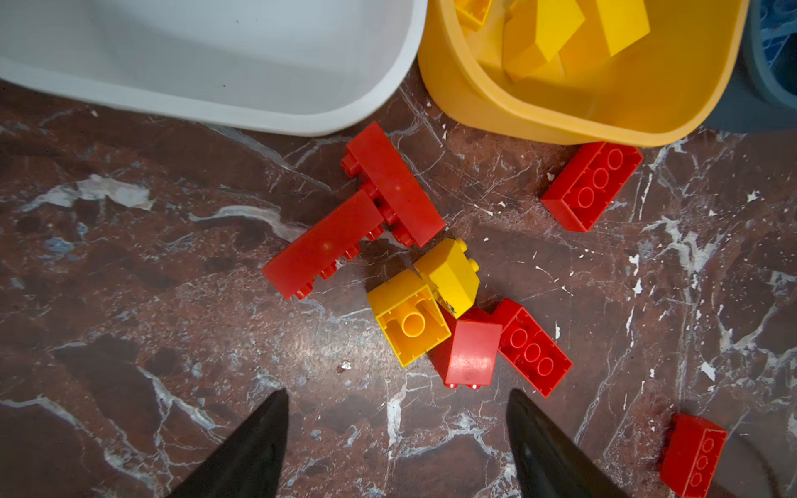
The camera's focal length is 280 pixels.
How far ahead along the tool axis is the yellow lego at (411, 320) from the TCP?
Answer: 58 millimeters
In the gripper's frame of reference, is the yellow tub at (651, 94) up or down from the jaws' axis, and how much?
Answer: 90 millimeters up
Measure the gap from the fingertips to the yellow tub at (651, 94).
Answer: 220 millimeters
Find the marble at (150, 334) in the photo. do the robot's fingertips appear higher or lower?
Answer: lower
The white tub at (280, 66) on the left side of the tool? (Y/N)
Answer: Y
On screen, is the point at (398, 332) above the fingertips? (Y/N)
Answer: Y
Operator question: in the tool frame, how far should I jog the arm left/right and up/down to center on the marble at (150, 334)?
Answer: 137 millimeters left, 24 millimeters down
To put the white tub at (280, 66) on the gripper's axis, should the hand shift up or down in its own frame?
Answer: up
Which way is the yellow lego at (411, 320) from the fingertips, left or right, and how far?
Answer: 9 millimeters right
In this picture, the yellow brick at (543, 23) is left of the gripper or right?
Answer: right
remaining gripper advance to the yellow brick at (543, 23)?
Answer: 125 millimeters
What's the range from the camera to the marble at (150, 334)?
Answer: 157 millimeters
